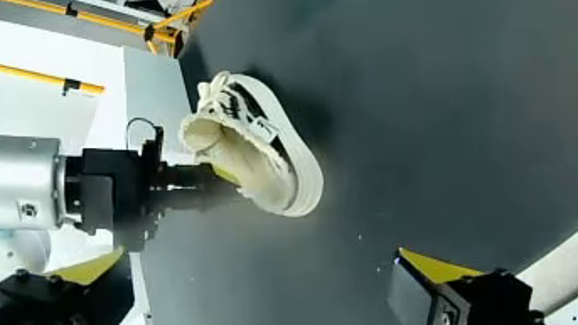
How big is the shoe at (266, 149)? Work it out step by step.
Real size ≈ 18.6 cm
Opposite edges: (199, 98), (321, 191)
Apparent size = √((321 - 199)² + (191 - 98)²) = 153 px
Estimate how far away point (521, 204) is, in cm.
22.6
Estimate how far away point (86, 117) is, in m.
1.97
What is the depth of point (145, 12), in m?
2.45
